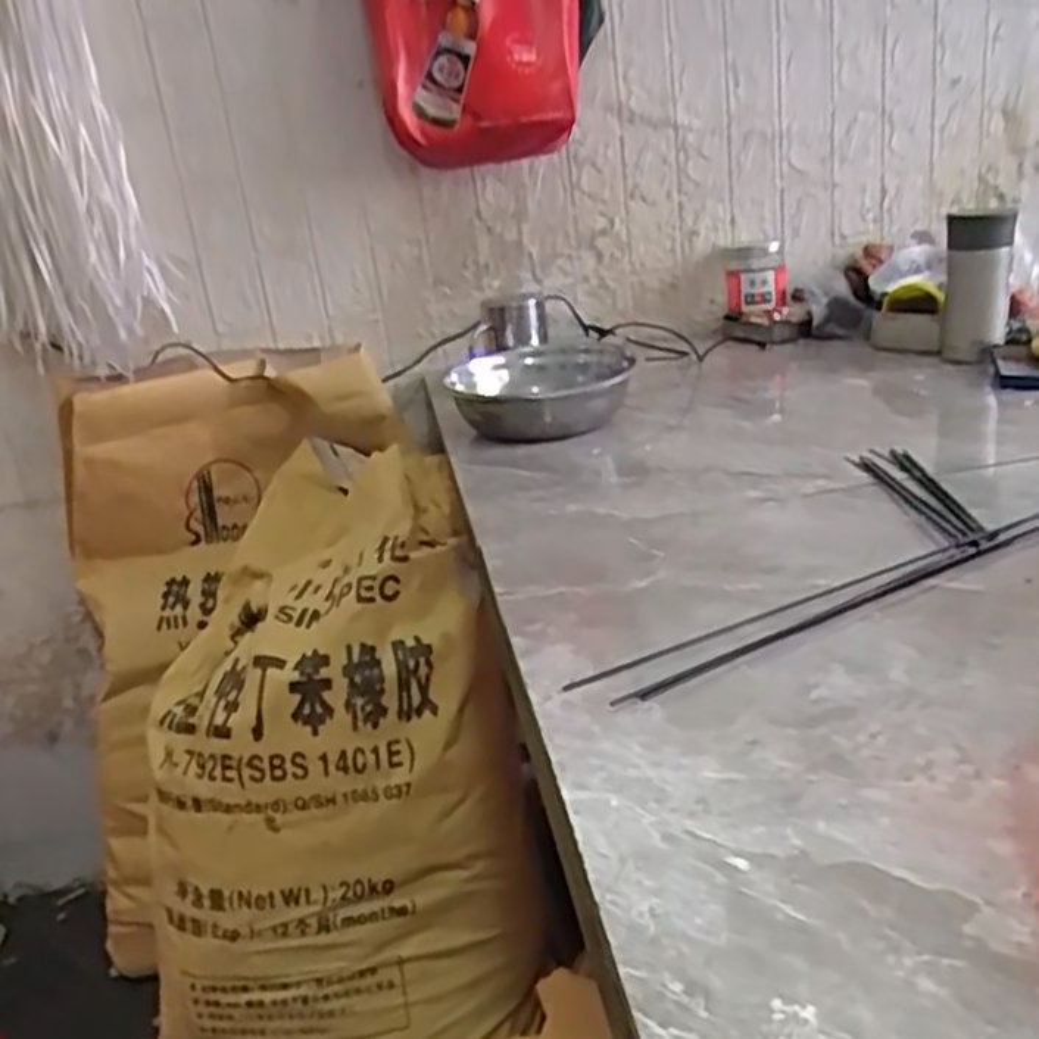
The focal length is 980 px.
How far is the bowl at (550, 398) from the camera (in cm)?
119.0
